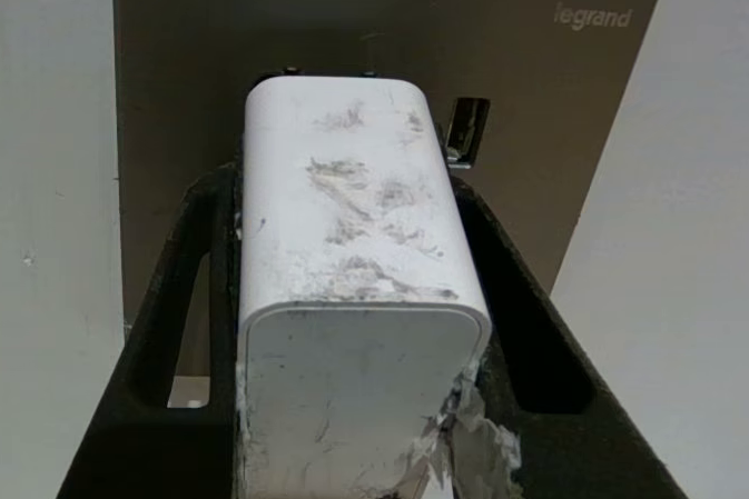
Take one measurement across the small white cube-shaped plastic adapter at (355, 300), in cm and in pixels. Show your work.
Actual size ≈ 3.0 cm
Edges: (240, 300), (485, 302)
Apparent size = √((485 - 240)² + (302 - 300)²) = 245 px
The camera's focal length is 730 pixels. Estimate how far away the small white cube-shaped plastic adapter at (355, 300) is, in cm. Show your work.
Distance from the camera = focal length · actual size / apparent size = 730 · 3.0 / 245 = 8.9 cm
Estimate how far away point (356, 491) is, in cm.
10.9
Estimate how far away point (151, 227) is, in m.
0.14
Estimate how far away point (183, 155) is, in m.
0.13
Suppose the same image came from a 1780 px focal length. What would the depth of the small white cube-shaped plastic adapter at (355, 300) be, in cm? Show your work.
Distance from the camera = focal length · actual size / apparent size = 1780 · 3.0 / 245 = 21.8 cm
